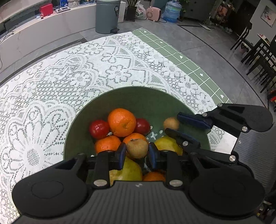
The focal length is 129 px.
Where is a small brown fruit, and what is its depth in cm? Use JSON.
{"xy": [137, 147], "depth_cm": 14.3}
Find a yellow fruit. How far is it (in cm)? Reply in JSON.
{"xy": [127, 170], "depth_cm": 15.0}
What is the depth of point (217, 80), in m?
1.12
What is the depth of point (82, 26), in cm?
107.9
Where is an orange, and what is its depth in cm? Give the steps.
Pixel: (121, 121)
Edge pixels: (113, 109), (130, 134)
Apparent size = √((130 − 113)² + (134 − 109)²) = 30 px
Physical size ≈ 4.4 cm
Depth = focal length × physical size / apparent size = 129 × 4.4 / 30 = 18.9 cm
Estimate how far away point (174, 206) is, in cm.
4.3
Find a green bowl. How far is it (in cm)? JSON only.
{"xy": [152, 100], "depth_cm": 20.7}
